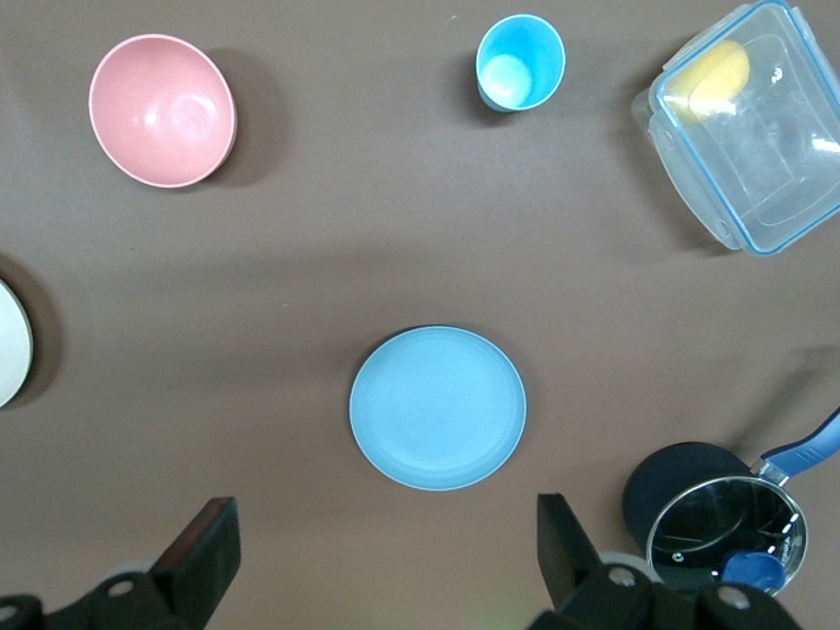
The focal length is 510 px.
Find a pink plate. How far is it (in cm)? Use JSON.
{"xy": [162, 105], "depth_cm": 50.5}
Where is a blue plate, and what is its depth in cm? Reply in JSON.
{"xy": [439, 394], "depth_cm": 58.4}
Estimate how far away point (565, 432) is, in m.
0.600
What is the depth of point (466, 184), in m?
0.535
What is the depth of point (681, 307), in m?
0.564
